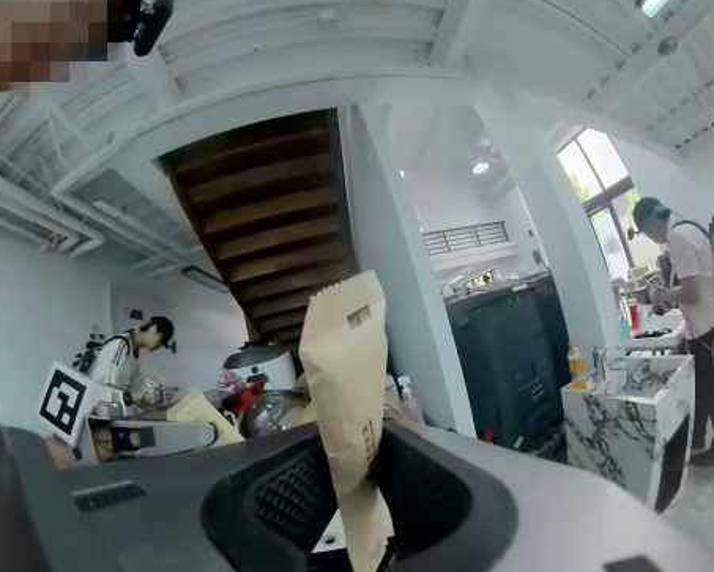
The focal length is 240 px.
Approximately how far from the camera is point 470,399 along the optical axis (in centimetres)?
116.1

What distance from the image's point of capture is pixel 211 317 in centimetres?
295.2

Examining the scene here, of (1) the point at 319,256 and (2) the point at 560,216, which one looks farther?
(1) the point at 319,256

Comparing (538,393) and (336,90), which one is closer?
(538,393)

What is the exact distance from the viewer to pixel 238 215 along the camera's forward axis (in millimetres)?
1805

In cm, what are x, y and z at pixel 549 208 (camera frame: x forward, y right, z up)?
(110.5, 110.0, 46.0)

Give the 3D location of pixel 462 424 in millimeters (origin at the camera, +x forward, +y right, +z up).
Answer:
(966, 501, -661)

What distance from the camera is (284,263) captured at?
2.185m

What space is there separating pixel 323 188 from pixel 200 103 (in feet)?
3.620

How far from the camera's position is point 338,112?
4.910 feet

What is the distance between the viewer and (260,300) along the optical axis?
246.4cm

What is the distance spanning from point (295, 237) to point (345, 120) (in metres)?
1.039

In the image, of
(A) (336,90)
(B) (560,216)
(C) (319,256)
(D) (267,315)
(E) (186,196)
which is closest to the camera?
(B) (560,216)

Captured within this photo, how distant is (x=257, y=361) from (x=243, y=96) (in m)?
1.684

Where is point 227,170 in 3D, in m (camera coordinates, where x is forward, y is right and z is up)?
(1.601, -0.980, 0.875)

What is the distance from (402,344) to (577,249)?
4.101ft

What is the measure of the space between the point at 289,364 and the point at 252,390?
779 mm

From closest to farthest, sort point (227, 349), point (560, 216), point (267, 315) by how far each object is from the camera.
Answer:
1. point (560, 216)
2. point (267, 315)
3. point (227, 349)

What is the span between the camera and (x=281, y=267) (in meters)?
2.177

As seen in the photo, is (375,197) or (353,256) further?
(353,256)

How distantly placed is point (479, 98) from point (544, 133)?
53.9 cm

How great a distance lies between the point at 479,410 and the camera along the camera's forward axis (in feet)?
3.665

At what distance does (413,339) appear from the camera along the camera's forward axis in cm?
136.0
